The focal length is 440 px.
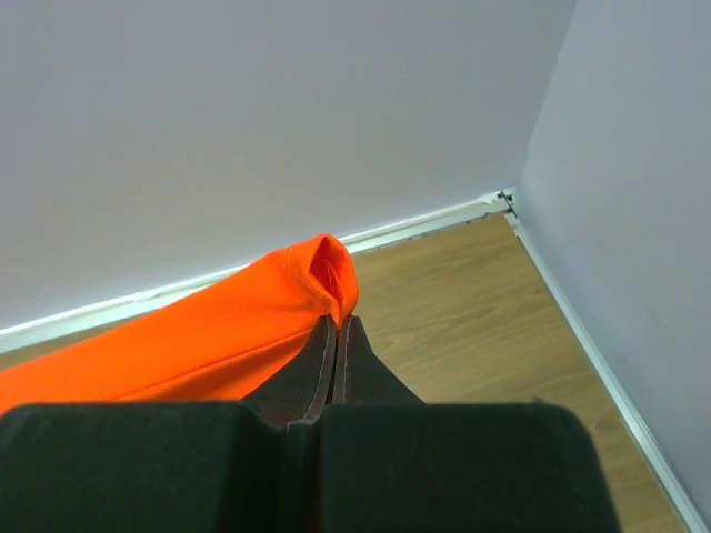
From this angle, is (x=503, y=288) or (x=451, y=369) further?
(x=503, y=288)

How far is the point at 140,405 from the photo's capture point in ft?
0.114

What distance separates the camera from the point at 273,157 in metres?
0.473

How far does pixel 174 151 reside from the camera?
432mm

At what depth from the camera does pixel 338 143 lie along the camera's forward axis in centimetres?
48.3

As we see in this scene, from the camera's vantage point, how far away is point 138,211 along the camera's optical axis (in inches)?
19.06

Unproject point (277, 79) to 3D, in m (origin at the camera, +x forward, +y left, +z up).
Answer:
(0.397, 0.075, 0.174)

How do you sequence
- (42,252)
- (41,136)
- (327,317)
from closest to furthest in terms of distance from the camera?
(327,317)
(41,136)
(42,252)

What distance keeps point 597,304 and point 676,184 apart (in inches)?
7.93

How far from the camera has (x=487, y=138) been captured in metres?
0.541

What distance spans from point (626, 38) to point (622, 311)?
0.923 feet

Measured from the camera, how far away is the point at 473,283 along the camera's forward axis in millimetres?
563

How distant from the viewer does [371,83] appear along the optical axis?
1.411 feet

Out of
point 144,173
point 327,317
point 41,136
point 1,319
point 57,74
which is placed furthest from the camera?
point 1,319

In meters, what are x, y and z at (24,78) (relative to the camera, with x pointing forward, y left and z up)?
(0.338, 0.262, 0.150)

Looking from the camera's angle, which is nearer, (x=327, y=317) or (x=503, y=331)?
(x=327, y=317)

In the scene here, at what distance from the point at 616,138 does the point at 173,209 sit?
47.2cm

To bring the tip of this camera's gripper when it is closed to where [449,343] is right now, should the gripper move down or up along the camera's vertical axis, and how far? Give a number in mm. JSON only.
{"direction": "down", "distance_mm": 70}

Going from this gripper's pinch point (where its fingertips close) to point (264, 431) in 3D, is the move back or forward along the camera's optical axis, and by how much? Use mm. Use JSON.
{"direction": "back", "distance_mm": 107}

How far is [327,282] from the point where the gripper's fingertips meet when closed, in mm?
17

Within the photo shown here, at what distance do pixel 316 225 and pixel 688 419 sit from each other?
469mm

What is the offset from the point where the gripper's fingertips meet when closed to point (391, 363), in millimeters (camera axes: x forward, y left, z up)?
(368, -45, -93)

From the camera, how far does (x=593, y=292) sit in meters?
0.533

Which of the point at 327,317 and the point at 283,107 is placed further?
the point at 283,107

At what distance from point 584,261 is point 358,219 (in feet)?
0.964

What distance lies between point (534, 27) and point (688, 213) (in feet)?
0.745

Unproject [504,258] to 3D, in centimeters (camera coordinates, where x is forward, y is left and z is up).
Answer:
(57.9, -19.4, 1.4)
